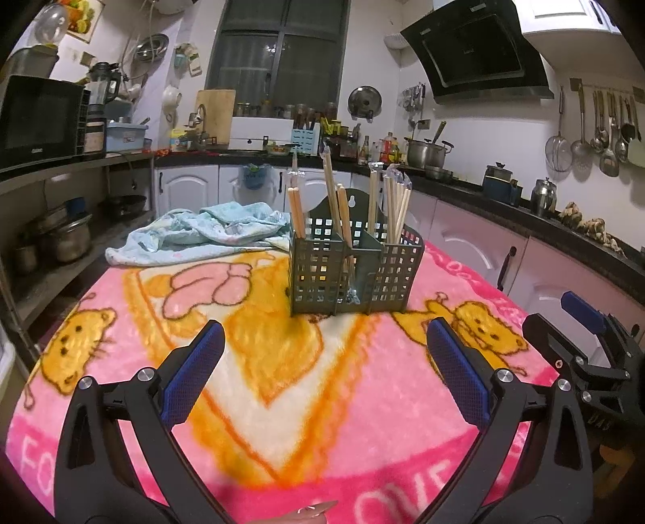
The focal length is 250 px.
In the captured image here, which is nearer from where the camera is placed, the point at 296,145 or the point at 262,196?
the point at 262,196

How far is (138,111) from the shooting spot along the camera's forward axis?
1165 mm

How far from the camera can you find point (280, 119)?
1761 mm

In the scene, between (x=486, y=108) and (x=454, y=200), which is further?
(x=486, y=108)

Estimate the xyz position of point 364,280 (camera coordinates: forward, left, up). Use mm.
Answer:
(325, -55, -32)

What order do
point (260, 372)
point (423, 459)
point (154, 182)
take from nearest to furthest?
point (423, 459) < point (260, 372) < point (154, 182)

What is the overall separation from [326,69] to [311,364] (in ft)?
7.516

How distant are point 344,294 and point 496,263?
1.597 feet

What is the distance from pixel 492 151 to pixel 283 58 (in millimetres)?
1811

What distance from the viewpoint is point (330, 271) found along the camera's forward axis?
306 millimetres

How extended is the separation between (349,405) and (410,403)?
62 millimetres

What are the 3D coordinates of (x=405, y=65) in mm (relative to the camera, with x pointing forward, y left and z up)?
(1654, -745, 1724)

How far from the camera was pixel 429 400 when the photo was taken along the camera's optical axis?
0.665 ft

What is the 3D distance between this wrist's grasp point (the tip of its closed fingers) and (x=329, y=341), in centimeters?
16.4

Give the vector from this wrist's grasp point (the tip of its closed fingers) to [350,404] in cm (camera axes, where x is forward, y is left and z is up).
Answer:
(6.9, -2.6, -10.2)

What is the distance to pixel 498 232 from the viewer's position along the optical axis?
1.758ft

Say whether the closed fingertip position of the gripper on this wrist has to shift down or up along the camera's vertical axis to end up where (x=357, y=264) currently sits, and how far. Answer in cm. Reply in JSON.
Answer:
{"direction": "up", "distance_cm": 2.5}

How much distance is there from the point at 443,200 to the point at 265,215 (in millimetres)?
579

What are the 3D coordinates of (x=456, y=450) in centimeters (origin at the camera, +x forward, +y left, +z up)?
(14.4, -11.8, -17.1)

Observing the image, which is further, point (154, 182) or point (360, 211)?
point (154, 182)

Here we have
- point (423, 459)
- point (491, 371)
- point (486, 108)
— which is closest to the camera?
point (491, 371)

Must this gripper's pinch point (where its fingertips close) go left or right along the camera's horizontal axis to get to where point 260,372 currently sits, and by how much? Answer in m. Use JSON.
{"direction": "left", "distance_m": 0.062}

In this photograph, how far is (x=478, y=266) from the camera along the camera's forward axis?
607 mm

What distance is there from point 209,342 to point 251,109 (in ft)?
6.840

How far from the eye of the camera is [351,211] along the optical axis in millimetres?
355

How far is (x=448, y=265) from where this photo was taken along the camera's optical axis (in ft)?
1.776

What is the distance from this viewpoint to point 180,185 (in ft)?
4.170
